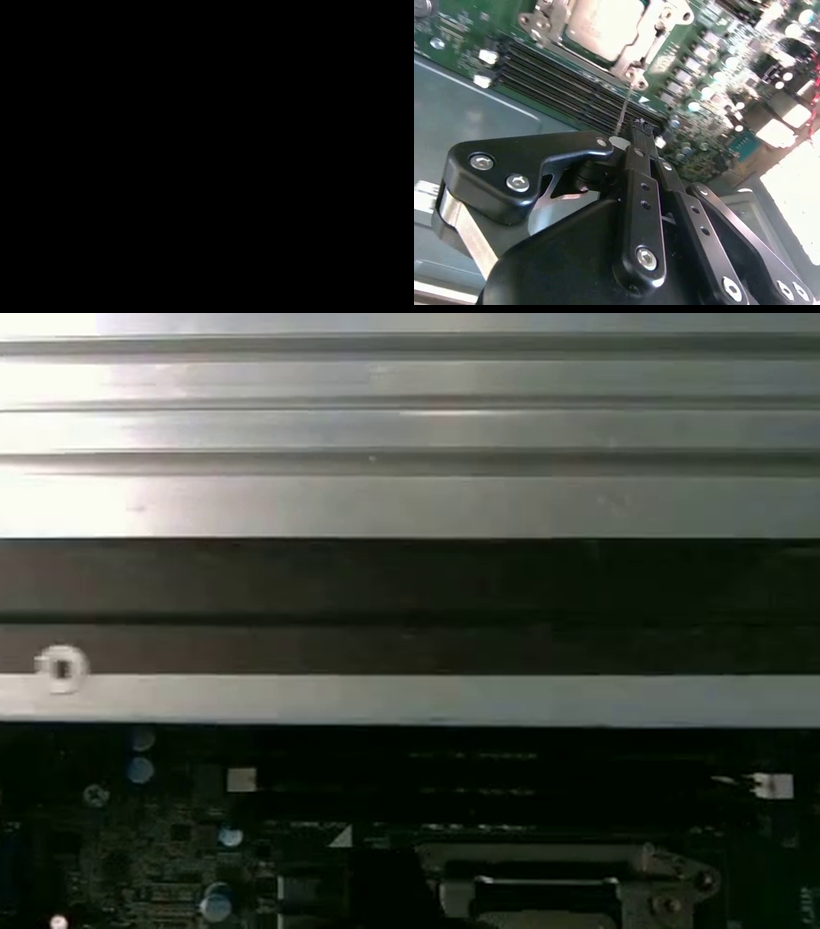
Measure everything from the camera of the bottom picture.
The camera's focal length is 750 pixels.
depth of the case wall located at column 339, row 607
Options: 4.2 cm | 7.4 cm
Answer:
7.4 cm
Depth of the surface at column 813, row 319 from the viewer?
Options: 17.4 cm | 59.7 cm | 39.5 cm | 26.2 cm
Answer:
26.2 cm
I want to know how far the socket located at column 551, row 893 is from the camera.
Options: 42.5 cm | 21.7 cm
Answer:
21.7 cm
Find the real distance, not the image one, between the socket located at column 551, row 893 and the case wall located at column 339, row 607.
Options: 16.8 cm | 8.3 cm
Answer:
16.8 cm
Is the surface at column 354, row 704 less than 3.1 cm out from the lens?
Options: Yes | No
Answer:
No
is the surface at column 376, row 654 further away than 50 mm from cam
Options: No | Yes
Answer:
Yes
